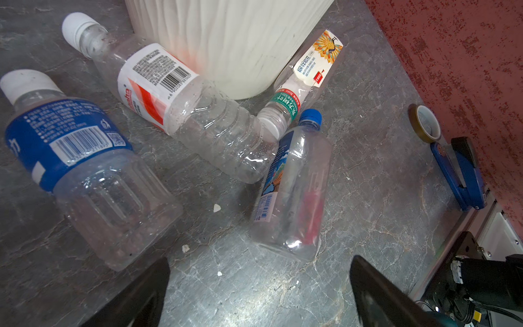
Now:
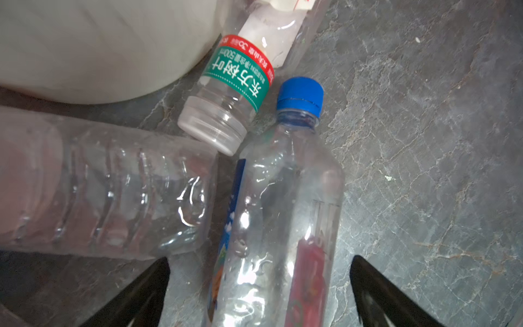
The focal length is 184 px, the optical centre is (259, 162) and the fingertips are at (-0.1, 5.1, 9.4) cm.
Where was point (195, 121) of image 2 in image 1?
[268, 117]
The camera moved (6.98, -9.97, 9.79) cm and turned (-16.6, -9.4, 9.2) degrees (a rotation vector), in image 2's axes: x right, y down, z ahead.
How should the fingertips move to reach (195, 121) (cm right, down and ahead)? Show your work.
In image 1: (268, 117)
Lens distortion: small
Corrected for the turn = (268, 117) rotated by (16.6, 9.4, -9.2) degrees = (289, 49)
Parallax in x = 289 - 195 = 94 px
Pixels from centre = 289 - 259 = 30 px
Depth = (focal length · move right - pixels from centre · move ahead) / parallax = (184 · 6.98 - 30 · 9.79) / 94 = (1284.32 - 293.7) / 94 = 990.62 / 94 = 10.5 cm
Right of the camera ≈ -3.6 cm
Down from the camera ≈ -2.1 cm
Offset = (right, down, depth) - fingertips = (-3.6, -2.1, 10.5) - (-0.1, 5.1, 9.4) = (-3.5, -7.2, 1.1) cm
Between the fingers? no
